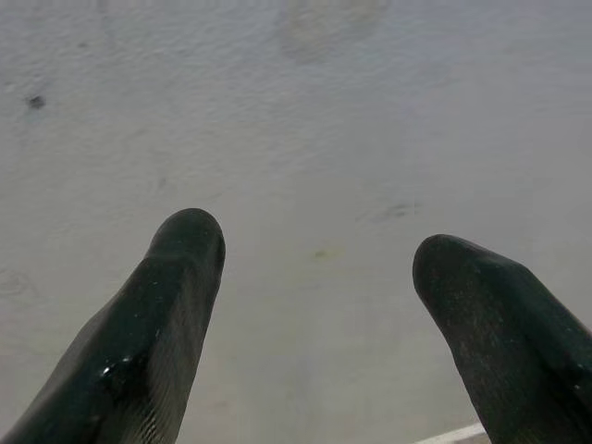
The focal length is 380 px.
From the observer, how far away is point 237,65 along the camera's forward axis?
213 mm

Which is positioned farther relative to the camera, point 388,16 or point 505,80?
point 505,80

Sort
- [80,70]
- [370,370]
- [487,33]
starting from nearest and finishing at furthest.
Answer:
[80,70]
[487,33]
[370,370]

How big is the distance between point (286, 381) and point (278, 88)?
0.34 m

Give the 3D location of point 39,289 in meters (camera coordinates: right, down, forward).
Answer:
(-0.193, 0.050, 0.279)

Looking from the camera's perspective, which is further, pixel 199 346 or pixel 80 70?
pixel 80 70

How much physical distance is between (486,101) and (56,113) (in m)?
0.27

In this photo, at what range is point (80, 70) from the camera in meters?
0.20

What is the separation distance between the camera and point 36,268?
26.6 centimetres

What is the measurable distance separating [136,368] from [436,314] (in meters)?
0.07

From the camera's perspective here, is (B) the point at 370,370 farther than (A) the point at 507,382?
Yes

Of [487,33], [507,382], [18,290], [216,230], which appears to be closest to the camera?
[507,382]

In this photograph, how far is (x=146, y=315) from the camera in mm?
61

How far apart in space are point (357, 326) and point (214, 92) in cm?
28.3

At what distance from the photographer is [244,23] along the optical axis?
20.1 centimetres

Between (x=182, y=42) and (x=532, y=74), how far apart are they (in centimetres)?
23.3

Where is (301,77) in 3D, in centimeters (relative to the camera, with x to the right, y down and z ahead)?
(0.1, -8.7, 22.6)

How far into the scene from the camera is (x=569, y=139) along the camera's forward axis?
30.7 cm

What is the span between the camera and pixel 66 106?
20.4 centimetres

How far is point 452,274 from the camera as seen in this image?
0.09m

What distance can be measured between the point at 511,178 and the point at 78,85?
0.32m

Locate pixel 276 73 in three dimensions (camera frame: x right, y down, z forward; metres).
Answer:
(-0.014, -0.088, 0.222)

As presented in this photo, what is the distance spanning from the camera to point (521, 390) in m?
0.06
